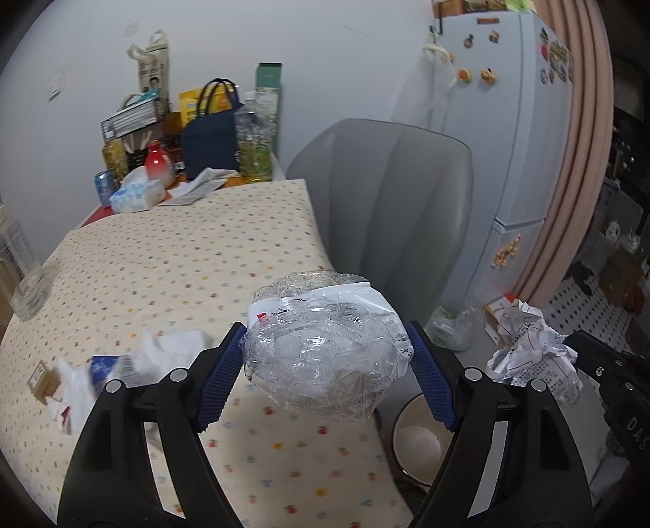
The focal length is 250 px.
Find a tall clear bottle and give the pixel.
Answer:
(255,144)

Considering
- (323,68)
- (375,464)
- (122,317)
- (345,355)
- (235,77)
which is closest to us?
(345,355)

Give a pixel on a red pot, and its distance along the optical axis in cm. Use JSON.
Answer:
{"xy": [156, 164], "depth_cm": 53.5}

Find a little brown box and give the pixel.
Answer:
(41,379)

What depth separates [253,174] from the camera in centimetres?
57.1

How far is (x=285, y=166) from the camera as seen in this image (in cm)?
98.4

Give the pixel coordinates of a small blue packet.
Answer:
(101, 365)

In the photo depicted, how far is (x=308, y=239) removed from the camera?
379 mm

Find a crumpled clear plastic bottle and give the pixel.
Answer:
(325, 358)

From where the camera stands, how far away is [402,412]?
43.9 cm

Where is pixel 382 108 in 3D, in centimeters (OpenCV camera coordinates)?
(24.9, -66.0, 92.3)

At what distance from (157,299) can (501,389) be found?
342 mm

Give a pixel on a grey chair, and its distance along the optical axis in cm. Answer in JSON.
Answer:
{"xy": [386, 202], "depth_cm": 52.8}

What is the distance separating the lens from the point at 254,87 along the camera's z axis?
2.473 feet

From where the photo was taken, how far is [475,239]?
0.910 m

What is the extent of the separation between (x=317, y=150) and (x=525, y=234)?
0.954m

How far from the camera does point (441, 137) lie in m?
0.428

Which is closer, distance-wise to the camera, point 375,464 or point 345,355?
point 345,355

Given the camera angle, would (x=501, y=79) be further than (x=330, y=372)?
Yes

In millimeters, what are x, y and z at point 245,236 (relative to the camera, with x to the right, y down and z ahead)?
(-126, -37, 382)

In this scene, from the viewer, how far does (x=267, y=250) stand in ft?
1.156

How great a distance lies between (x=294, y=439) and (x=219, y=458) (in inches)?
2.49

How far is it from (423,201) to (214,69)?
0.880 metres
